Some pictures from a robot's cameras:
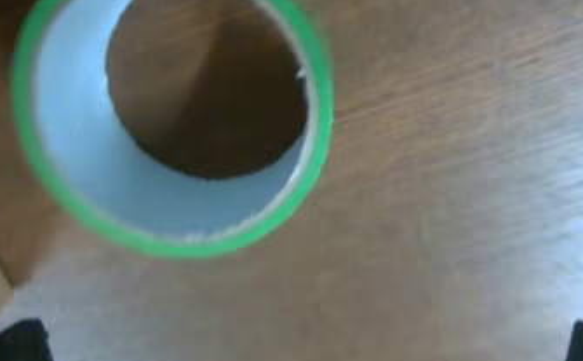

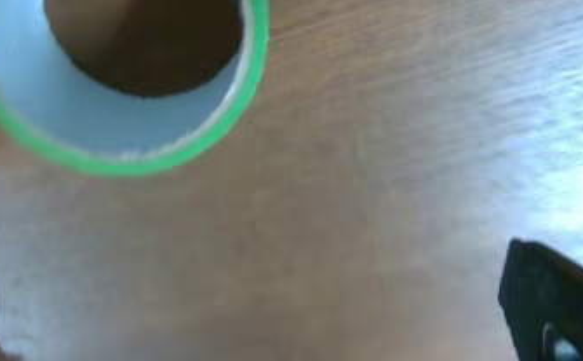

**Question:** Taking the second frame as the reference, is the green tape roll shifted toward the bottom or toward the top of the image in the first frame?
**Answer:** toward the bottom

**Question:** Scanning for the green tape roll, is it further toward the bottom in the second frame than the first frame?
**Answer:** no

